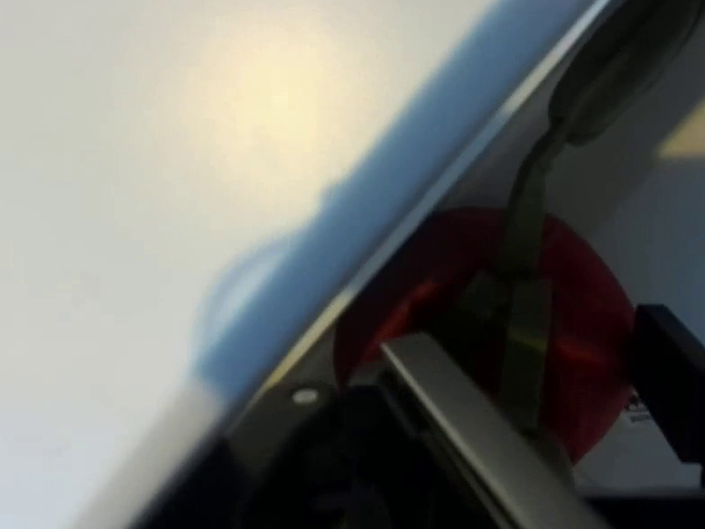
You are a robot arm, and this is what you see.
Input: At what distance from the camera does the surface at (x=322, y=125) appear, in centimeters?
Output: 21.6cm, roughly.
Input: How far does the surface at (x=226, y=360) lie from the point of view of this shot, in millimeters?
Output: Somewhere near 237mm.
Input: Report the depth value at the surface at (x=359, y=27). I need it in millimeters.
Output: 209mm, roughly.
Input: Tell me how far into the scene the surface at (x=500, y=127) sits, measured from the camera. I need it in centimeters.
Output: Its depth is about 20.5cm.
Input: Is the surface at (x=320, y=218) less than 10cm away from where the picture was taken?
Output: No.
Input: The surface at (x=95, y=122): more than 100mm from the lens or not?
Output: Yes.
